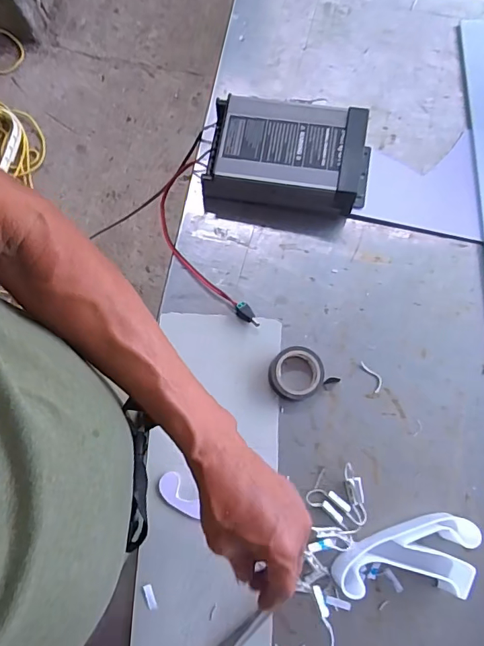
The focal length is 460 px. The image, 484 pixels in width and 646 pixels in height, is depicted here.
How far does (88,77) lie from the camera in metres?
1.521

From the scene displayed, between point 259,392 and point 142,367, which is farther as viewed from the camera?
point 259,392

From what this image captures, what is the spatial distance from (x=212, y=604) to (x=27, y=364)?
1.050 feet

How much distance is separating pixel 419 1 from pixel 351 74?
0.151 meters

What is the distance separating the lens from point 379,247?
0.560m

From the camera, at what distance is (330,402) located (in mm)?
506

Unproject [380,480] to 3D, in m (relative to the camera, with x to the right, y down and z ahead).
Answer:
(0.146, 0.167, 0.488)

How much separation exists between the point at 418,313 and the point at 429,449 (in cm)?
15.2

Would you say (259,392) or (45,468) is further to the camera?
(259,392)

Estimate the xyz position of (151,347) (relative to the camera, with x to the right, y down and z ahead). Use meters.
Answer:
(-0.069, 0.019, 0.344)

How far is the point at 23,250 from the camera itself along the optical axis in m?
0.317

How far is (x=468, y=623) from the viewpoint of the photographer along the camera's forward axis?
450 millimetres

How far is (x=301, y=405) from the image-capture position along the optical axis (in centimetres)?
50.2

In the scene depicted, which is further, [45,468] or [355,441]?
[355,441]

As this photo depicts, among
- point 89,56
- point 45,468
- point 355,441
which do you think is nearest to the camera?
point 45,468

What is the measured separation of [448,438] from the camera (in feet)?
1.642

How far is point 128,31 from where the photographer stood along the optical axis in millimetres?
1546

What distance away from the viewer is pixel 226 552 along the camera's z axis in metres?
0.345

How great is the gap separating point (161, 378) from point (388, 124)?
464mm

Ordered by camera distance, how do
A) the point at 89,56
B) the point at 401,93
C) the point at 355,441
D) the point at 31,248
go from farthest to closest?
the point at 89,56
the point at 401,93
the point at 355,441
the point at 31,248

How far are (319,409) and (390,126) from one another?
0.368m

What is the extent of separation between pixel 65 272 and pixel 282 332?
269 mm

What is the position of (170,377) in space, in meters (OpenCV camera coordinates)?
(-0.054, 0.042, 0.341)
